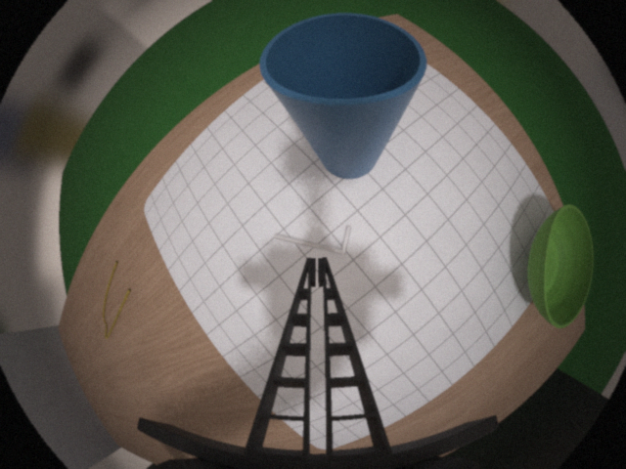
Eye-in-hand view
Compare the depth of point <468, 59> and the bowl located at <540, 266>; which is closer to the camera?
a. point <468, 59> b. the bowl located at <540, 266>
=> b. the bowl located at <540, 266>
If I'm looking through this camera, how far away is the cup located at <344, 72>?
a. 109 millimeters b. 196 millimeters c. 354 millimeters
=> a. 109 millimeters
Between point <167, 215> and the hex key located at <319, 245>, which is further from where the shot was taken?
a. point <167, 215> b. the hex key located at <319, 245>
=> a. point <167, 215>
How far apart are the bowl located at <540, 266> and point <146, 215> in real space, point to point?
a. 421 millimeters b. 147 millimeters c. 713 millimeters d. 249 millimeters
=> a. 421 millimeters
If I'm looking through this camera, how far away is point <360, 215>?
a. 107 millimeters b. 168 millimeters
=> b. 168 millimeters
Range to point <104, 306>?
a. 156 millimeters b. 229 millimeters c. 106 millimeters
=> b. 229 millimeters
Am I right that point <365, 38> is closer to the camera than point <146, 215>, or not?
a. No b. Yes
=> b. Yes
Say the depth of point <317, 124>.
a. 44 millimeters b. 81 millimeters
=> b. 81 millimeters
